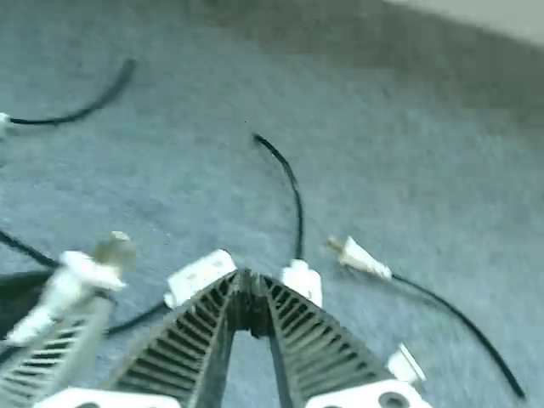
Depth order question: does the surface at (x=455, y=96) come after the loose plug at (x=357, y=257) going away from the camera? Answer yes or no.
Answer:
yes
Compare the surface at (x=145, y=312) with the surface at (x=369, y=363): which one is closer to the camera?
Answer:
surface at (x=369, y=363)
What is the distance between the camera and the surface at (x=79, y=163)? Use millimeters. Digits only.
Answer:
326
Taking depth into account, what's the distance between the loose plug at (x=357, y=257) and the surface at (x=201, y=280)? Use millimeters. Digits only.
Answer:
123
